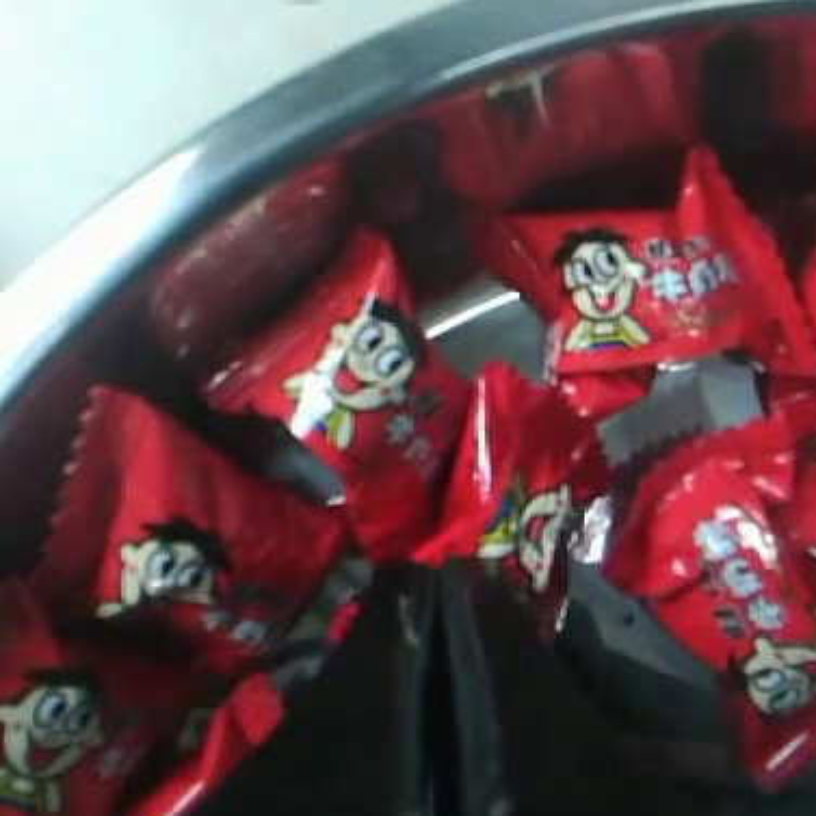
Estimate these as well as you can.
In the gripper's frame, what is the left/right and up/down move toward the bowl at (587, 72)? Roughly is fine. Don't use digits. two centimetres to the right, six centimetres up
Give the depth of the bowl at (587, 72) relative to the camera. Roughly is fine. Don't use digits. eleven centimetres
